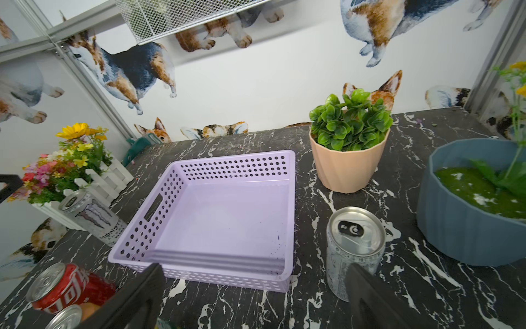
Q1. How much must you move, and which ways, to put your fingers on the red can @ [64, 286]?
Options: left by 311 millimetres; up by 207 millimetres; forward by 122 millimetres | left by 311 millimetres; down by 207 millimetres; forward by 122 millimetres | right by 311 millimetres; up by 207 millimetres; forward by 122 millimetres | right by 311 millimetres; down by 207 millimetres; forward by 122 millimetres
A1. left by 311 millimetres; down by 207 millimetres; forward by 122 millimetres

Q2. How far is it from the fingertips to the lilac basket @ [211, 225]?
Options: 111 millimetres | 244 millimetres | 362 millimetres | 165 millimetres
A2. 362 millimetres

Q3. How far forward of the tool tip is the white can @ [355, 229], along the tool axis?
Options: 88 millimetres | 42 millimetres | 20 millimetres
A3. 88 millimetres

Q4. Compute the lateral displacement of the white can @ [355, 229] from the center of the fingertips.
Options: right by 107 millimetres | left by 107 millimetres
A4. right by 107 millimetres

